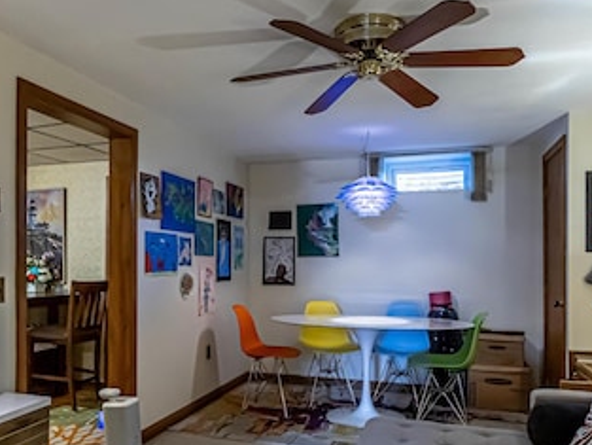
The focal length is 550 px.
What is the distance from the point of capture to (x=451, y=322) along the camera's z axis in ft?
13.9

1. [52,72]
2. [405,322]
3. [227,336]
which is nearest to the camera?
[52,72]

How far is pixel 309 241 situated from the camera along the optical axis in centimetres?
570

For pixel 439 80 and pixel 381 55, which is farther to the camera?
pixel 439 80

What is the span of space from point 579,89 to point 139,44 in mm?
2675

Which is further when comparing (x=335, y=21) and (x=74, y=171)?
(x=74, y=171)

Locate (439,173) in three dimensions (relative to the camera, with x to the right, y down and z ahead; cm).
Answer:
(134, -45, 547)

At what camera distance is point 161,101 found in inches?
144

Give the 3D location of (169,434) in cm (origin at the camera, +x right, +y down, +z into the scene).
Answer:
(-91, 152, 372)

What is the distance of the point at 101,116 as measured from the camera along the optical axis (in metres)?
3.26

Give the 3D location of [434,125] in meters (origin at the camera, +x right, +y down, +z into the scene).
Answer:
(1.05, -0.74, 4.52)

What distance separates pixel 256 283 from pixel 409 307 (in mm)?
1595

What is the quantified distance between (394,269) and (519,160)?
1478 mm

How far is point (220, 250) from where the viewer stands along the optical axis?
506 cm

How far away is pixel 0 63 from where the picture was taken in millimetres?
2495

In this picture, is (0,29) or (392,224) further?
(392,224)

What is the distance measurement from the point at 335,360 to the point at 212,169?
2.23 m

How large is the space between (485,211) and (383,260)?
1.02 metres

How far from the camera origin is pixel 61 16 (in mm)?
2355

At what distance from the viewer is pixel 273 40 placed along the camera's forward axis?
8.73 ft

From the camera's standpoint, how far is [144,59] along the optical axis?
2880 mm

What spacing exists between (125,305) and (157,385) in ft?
2.34

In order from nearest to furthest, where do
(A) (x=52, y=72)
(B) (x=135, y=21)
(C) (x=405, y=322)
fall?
(B) (x=135, y=21) → (A) (x=52, y=72) → (C) (x=405, y=322)
